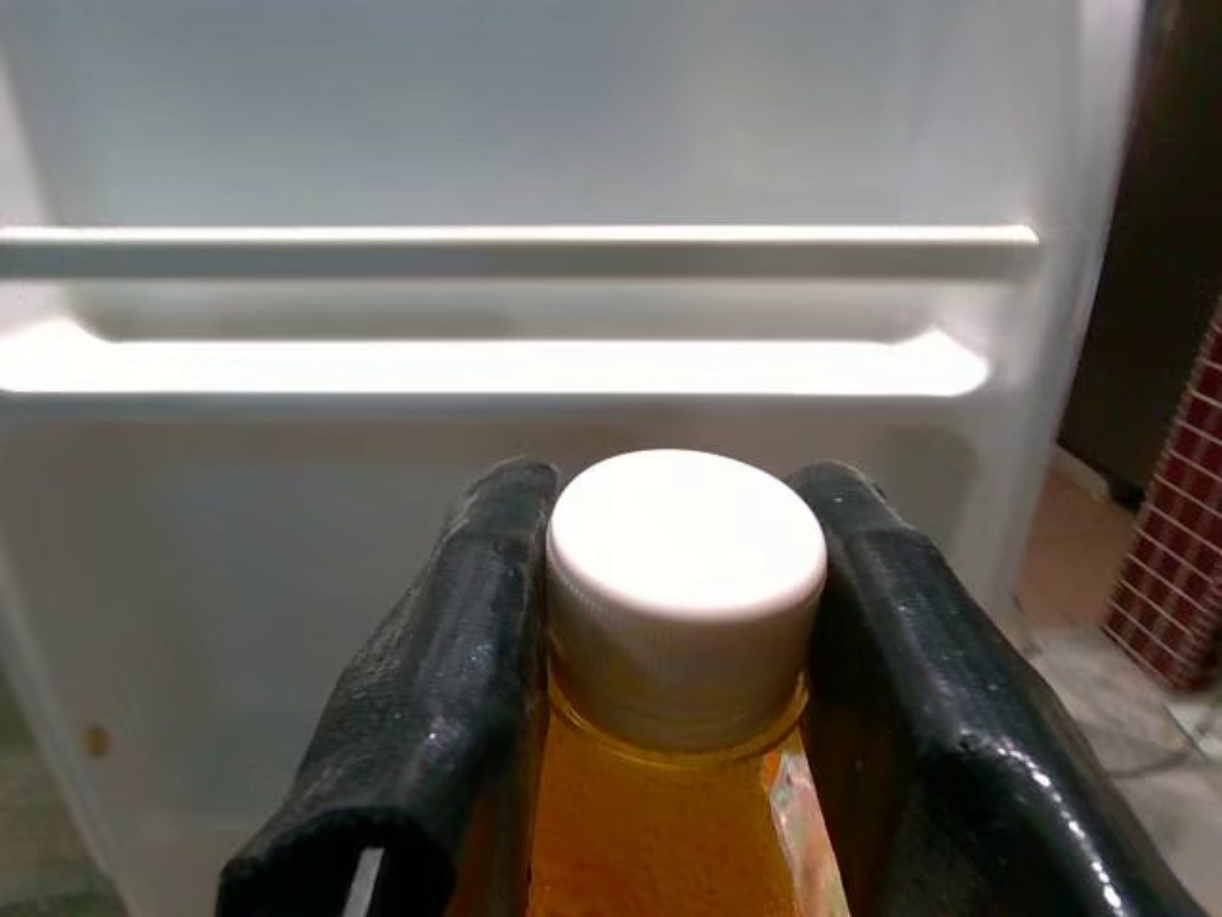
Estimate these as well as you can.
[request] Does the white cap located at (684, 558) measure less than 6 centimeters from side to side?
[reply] yes
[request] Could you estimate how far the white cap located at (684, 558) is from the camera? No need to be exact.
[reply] approximately 3 inches
